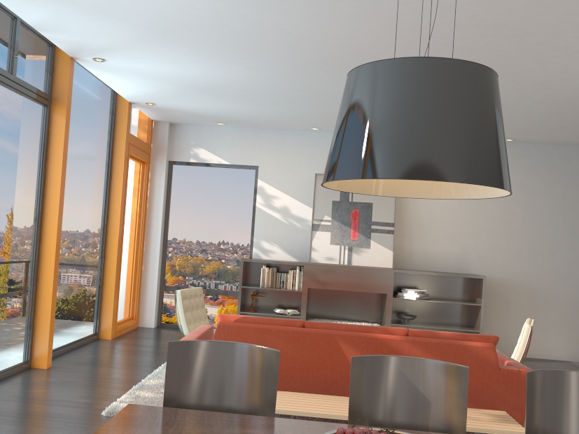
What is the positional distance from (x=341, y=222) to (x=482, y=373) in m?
4.80

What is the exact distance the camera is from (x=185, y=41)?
18.1ft

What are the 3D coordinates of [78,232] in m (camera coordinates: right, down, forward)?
(-2.48, 0.18, 7.18)

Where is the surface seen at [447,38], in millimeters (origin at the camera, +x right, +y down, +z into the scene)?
(1263, -1431, 5083)

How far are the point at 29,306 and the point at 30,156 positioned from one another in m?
1.48

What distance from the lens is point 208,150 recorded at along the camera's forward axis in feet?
31.3

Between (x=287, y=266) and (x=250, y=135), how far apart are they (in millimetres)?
2084

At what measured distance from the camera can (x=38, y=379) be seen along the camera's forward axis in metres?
5.64

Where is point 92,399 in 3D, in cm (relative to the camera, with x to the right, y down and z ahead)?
(-165, 153, 510)

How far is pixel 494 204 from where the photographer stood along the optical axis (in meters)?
9.32

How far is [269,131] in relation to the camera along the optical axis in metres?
9.52

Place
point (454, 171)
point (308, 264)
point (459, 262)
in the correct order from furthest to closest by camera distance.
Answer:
point (459, 262) > point (308, 264) > point (454, 171)

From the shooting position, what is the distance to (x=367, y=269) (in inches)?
342

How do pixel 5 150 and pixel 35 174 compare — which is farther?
pixel 35 174

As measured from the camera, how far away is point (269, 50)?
5.63 meters

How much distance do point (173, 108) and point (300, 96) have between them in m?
2.03

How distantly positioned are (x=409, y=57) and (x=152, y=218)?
8.05 meters

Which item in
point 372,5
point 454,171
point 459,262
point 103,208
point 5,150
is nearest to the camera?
point 454,171

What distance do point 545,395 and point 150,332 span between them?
7.08 m

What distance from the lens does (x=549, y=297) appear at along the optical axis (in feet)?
30.3

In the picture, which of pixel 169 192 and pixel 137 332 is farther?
pixel 169 192

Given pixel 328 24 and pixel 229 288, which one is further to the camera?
pixel 229 288

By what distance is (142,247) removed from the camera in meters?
9.25
